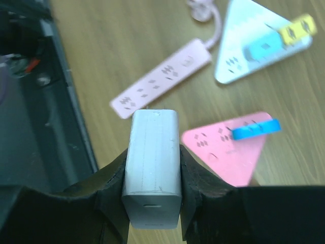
1.7in of clearance, enough for the white plug block near [151, 168]?
=> yes
Need the white plug block near [151, 168]'s length. Give it in inches. No need to be exact.
=> approximately 3in
distance camera the white plug block near [151, 168]
Give it in inches. No need to be exact.
=> approximately 4in
